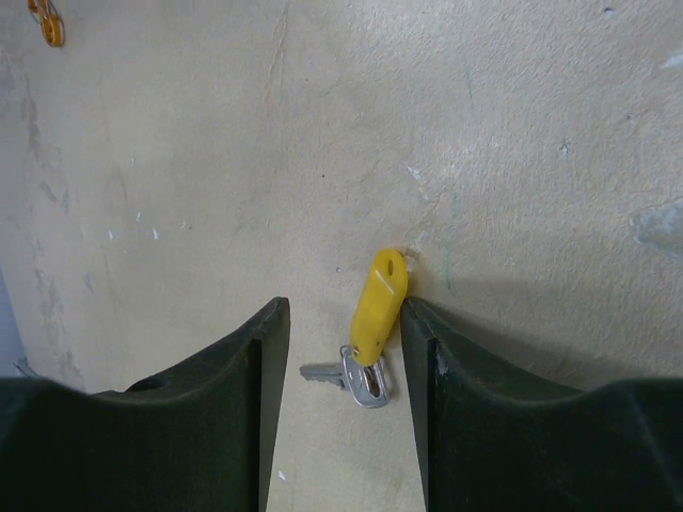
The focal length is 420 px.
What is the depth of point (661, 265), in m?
0.102
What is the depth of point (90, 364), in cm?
42.1
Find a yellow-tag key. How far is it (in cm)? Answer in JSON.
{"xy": [385, 288], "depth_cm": 14.6}
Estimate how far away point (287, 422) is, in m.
0.220
